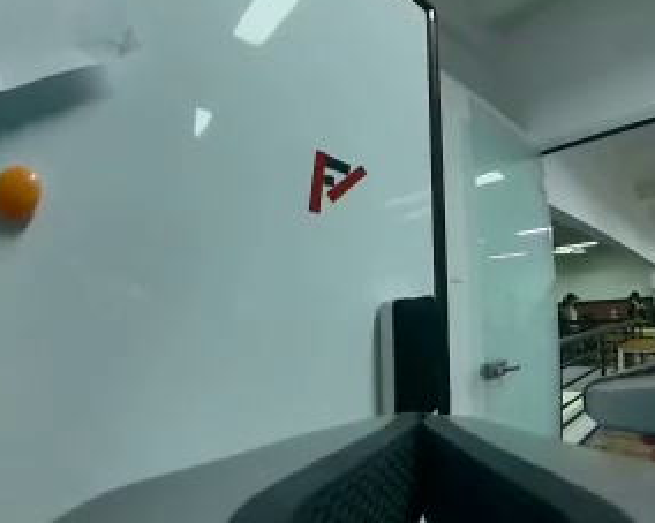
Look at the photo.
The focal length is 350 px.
Query: Check whether the distance from the camera to the eraser at (416, 355) is below 0.65 meters. Return JSON.
Result: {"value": true}
Query: Is it the spot at (333, 236) or the spot at (464, 72) that's closer to the camera? Return JSON.
Result: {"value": "spot at (333, 236)"}
Query: farther from camera: the spot at (570, 355) than the spot at (464, 139)? Return JSON.
Result: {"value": true}
